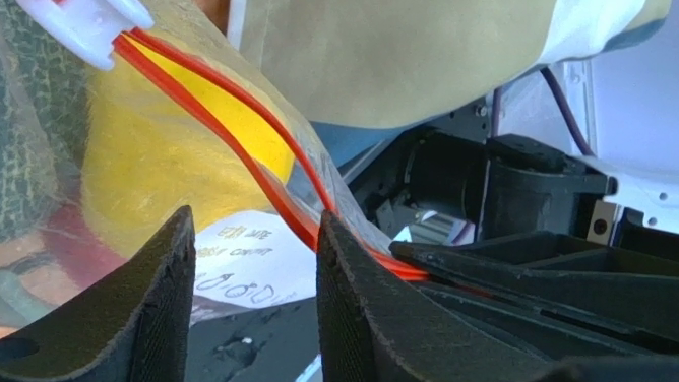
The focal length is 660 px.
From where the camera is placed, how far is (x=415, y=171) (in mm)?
530

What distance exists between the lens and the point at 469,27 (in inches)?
14.00

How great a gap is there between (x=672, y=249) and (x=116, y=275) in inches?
8.39

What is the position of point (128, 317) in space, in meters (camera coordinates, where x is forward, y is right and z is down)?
(0.086, -0.028, 0.017)

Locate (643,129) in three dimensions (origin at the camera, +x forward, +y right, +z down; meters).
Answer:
(0.742, 0.322, -0.067)

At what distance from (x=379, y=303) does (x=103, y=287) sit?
41mm

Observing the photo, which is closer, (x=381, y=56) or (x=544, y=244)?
(x=544, y=244)

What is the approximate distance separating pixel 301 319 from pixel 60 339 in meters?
0.433

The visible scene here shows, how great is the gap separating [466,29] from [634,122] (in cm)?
45.9

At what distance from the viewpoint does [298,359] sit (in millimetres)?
513

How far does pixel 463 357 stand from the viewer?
7.9 cm

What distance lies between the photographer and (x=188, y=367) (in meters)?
0.433

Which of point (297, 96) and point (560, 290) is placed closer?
point (560, 290)

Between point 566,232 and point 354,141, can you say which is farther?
point 566,232

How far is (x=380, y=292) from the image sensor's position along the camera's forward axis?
0.339ft

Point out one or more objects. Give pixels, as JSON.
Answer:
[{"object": "yellow fruit", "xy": [173, 152]}, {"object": "white slider", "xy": [81, 0]}]

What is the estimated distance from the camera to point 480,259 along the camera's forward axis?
22.3 cm

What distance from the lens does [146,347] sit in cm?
7.6
